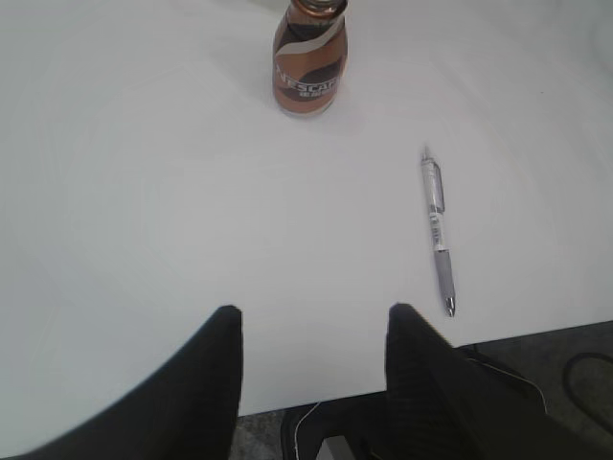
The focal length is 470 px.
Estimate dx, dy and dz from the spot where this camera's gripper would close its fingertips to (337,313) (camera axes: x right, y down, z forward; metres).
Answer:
(0.023, 0.051, 0.270)

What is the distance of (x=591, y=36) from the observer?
470mm

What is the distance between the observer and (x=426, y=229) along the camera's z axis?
1.358 feet

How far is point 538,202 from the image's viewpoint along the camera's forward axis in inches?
16.90

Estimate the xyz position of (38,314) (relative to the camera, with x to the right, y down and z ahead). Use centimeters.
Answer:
(-20.8, 7.8, 36.9)

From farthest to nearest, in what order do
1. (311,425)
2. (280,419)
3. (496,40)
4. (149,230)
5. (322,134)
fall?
1. (280,419)
2. (311,425)
3. (496,40)
4. (322,134)
5. (149,230)

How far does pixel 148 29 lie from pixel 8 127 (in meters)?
0.15

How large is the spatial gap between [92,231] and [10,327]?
93 mm

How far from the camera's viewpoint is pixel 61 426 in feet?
1.15

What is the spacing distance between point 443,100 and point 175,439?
0.43 m

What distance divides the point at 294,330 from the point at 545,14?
1.285 ft

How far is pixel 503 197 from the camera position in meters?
0.43

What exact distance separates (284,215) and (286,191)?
0.84 inches

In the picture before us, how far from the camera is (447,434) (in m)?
0.07

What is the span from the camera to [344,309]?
0.39 metres

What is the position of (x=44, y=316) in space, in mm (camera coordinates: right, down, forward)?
(-204, 79, 369)

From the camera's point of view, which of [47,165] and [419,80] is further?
[419,80]

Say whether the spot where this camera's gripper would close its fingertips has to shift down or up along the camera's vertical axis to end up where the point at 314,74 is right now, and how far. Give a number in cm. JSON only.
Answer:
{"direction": "up", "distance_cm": 13.6}

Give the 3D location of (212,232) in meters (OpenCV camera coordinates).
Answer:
(-0.080, 0.015, 0.395)

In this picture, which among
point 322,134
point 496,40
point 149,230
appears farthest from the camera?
point 496,40

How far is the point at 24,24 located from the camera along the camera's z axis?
422 millimetres

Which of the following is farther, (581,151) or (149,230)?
(581,151)

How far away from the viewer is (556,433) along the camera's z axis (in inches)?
2.63

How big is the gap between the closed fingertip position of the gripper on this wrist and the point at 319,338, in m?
0.27

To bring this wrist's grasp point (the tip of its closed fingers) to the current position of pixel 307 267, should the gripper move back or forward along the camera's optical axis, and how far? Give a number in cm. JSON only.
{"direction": "forward", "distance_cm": 27.6}

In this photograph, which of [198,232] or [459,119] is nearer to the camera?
[198,232]

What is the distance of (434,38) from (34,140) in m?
0.37
